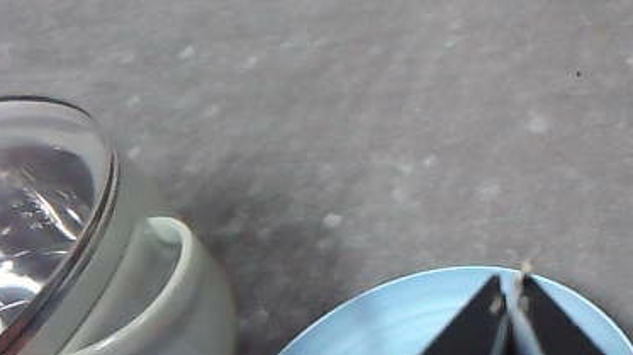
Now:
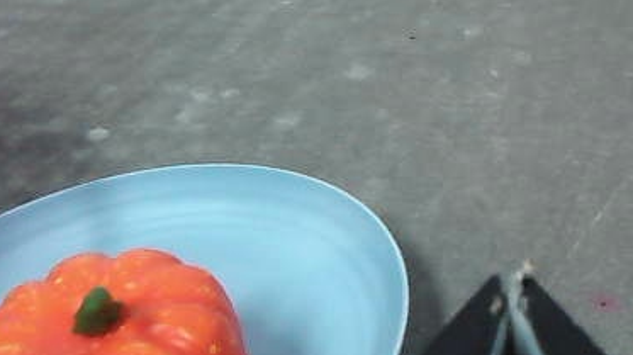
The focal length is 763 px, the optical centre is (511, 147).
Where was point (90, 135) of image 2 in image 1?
[326, 222]
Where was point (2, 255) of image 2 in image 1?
out of view
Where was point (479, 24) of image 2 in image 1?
out of view
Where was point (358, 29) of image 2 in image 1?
[526, 70]
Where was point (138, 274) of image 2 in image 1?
out of view
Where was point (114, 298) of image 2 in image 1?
out of view
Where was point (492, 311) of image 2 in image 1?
on the gripper
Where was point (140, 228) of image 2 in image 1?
[402, 328]
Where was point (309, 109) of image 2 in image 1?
[505, 173]
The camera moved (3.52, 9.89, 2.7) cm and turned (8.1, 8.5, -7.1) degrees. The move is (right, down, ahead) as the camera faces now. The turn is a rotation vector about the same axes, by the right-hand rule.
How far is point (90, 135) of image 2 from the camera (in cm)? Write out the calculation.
Same point in image 1: (326, 222)
Lens distortion: small
Without the rotation = (326, 222) rotated by (-8.1, -8.5, 7.1) degrees = (179, 307)
Disparity in y = 307 - 135 = 172 px
Pixels from centre = 307 - 147 = 160 px
Depth = (focal length * move down - pixels from centre * move ahead) / disparity = (763 * 9.89 - 160 * 2.7) / 172 = (7546.07 - 432) / 172 = 7114.07 / 172 = 41.4 cm
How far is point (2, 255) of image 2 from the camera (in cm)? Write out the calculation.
Same point in image 1: out of view, so can't triangulate
Depth ≈ 31.0 cm
